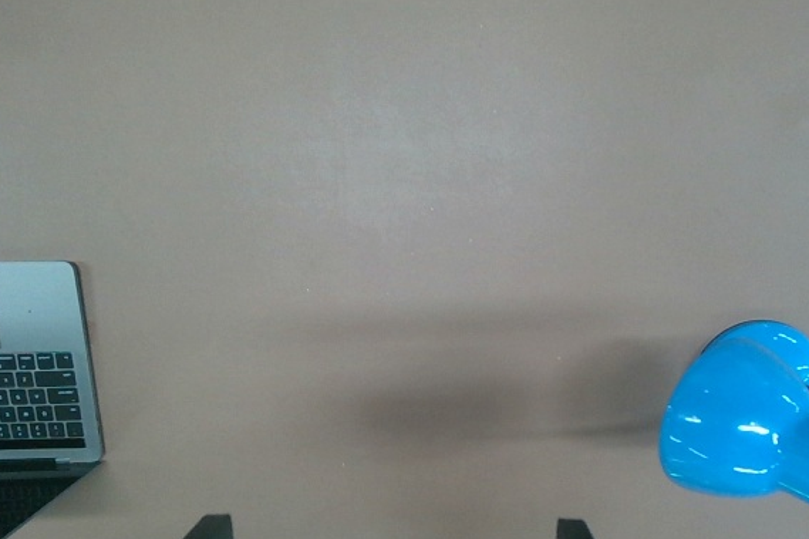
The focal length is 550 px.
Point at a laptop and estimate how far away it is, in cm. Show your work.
Position in the image: (40, 428)
Opposite edges: (41, 262), (41, 508)
Span in the image = 508 − 262 = 246 px
Actual span ≈ 23.5 cm
Distance = focal length × actual span ÷ span in the image = 550 × 23.5 ÷ 246 = 52.5 cm
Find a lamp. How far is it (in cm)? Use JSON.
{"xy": [744, 427], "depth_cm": 34.3}
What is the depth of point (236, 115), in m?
0.525
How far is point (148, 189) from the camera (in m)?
0.535
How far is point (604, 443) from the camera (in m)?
0.601
